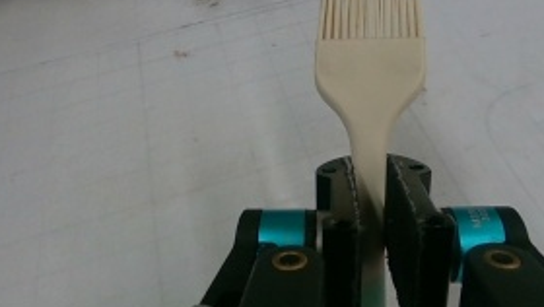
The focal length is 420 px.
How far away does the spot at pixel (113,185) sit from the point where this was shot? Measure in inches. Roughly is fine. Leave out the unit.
8
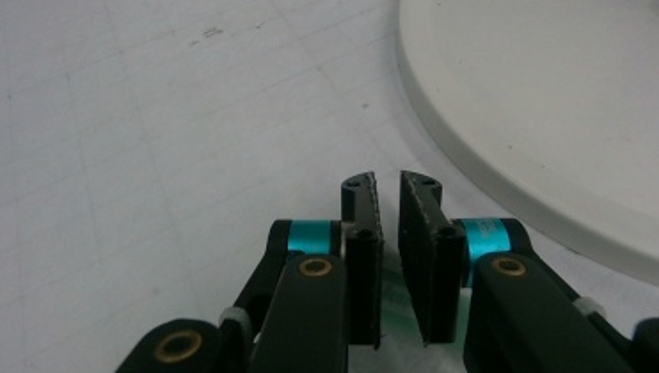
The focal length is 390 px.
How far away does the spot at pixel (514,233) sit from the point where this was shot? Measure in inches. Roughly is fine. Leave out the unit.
3
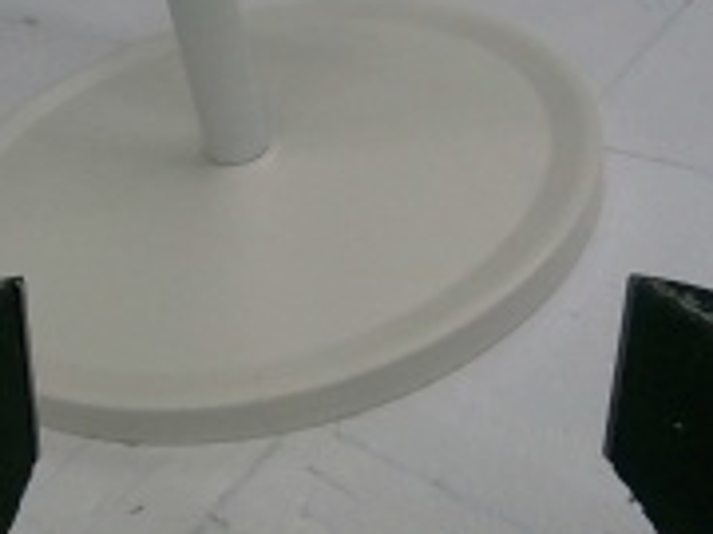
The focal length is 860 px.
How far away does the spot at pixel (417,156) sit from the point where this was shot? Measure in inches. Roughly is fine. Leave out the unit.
10
